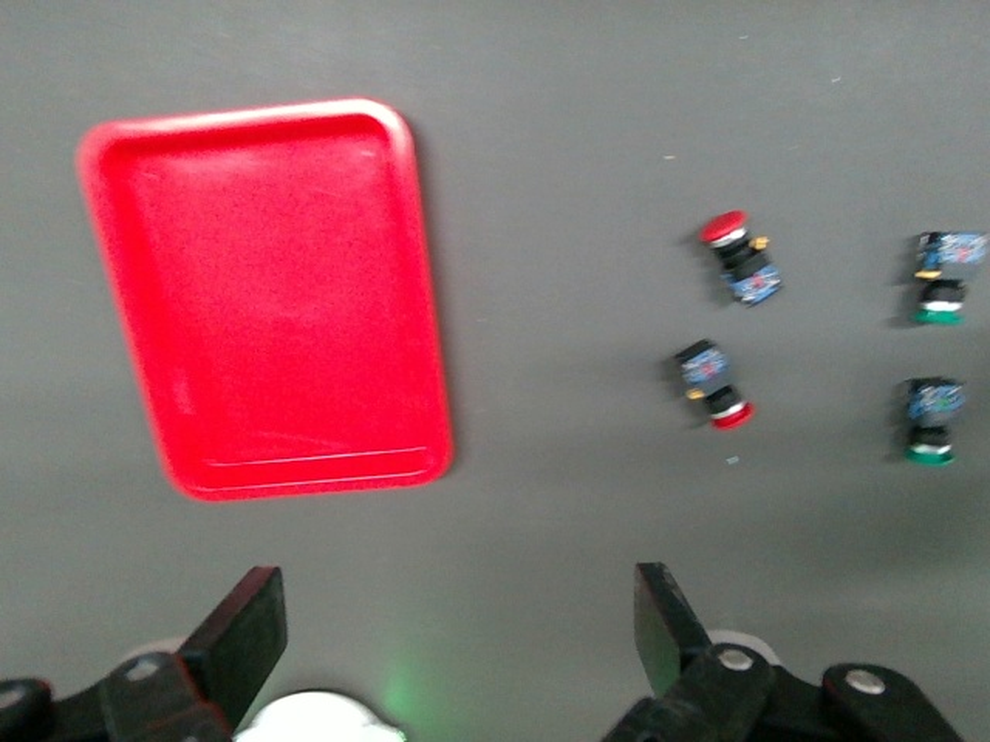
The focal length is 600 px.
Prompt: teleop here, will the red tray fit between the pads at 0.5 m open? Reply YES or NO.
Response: YES

